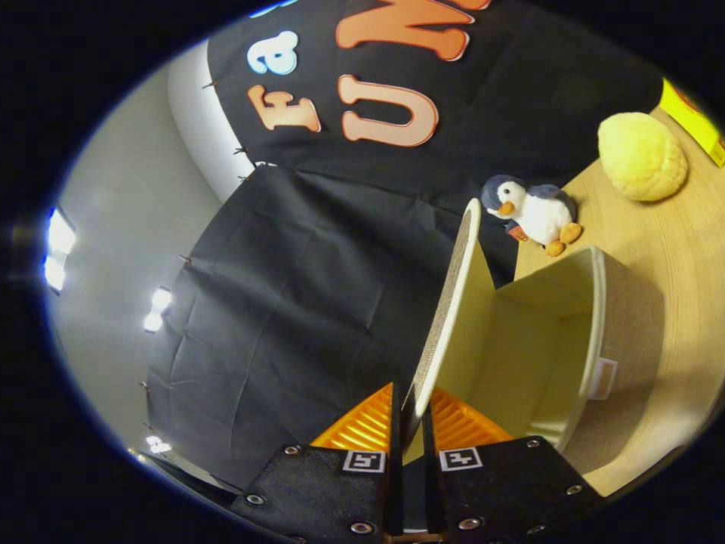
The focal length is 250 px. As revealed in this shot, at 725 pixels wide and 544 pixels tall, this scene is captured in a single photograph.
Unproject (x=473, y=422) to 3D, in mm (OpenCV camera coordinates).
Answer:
(45, 77, 82)

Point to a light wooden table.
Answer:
[702,249]

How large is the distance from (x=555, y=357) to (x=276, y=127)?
1216 millimetres

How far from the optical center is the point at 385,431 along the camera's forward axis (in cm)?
8.5

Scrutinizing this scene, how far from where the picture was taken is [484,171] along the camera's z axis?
668 millimetres

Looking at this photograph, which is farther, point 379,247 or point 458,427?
point 379,247

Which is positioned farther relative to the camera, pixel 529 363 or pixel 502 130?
pixel 502 130

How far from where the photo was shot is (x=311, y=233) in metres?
0.989

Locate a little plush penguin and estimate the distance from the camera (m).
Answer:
(532, 214), 0.391 m

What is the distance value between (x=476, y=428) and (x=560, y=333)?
0.330 metres

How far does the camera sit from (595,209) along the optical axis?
0.301m

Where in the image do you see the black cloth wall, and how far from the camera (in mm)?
[310,302], 874 mm

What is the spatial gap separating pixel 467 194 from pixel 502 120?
41.1cm

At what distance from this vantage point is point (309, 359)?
791 millimetres

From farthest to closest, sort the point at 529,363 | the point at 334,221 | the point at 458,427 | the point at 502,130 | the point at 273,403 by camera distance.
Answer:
the point at 334,221, the point at 273,403, the point at 502,130, the point at 529,363, the point at 458,427

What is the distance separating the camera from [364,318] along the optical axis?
2.733 ft

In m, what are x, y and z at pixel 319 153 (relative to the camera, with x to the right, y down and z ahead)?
(-0.207, -0.578, 0.939)

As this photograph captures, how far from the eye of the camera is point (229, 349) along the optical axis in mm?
826

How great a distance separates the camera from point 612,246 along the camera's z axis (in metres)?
0.243

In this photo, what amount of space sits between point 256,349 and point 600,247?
3.408 ft

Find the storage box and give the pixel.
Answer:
(600, 340)
